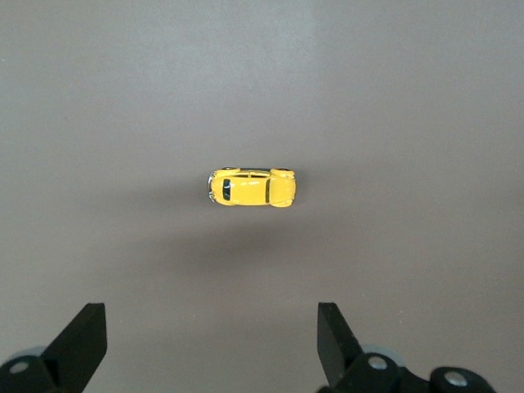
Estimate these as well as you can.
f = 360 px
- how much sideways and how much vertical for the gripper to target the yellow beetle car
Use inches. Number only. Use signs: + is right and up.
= [0, 1]
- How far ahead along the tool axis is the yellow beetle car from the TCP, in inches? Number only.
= 11
